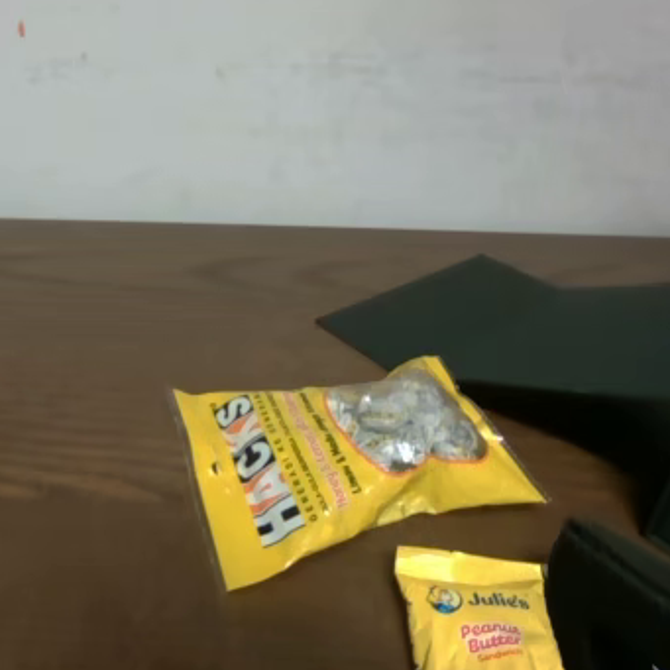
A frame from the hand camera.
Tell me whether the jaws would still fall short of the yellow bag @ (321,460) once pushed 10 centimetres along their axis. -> yes
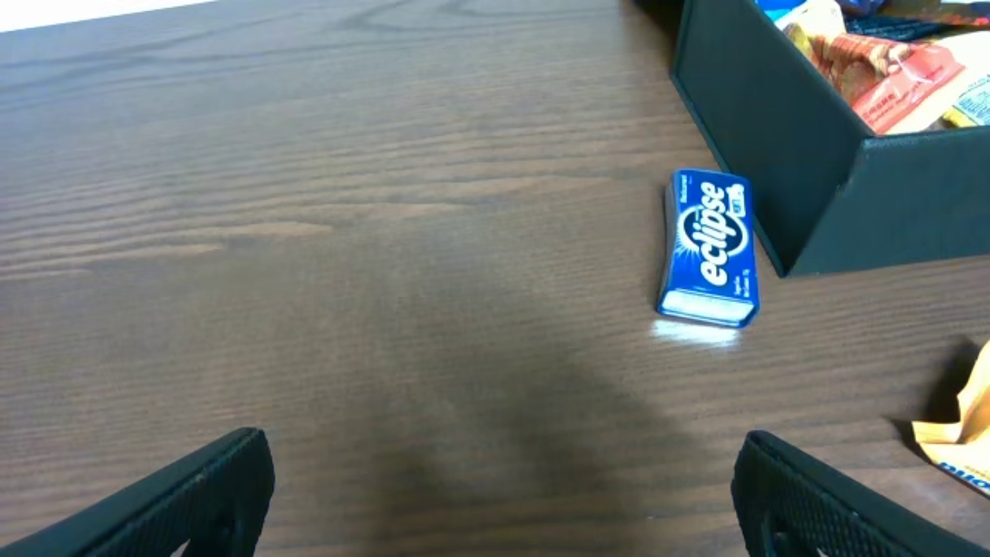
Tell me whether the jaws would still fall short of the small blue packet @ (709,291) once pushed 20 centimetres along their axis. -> no
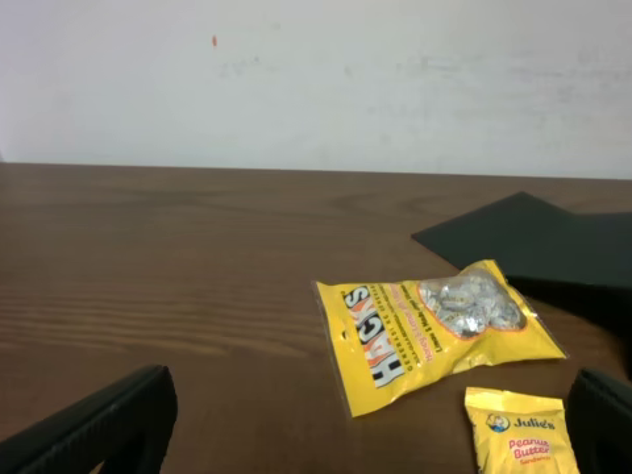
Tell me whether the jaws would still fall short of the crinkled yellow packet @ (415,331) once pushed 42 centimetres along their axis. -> no
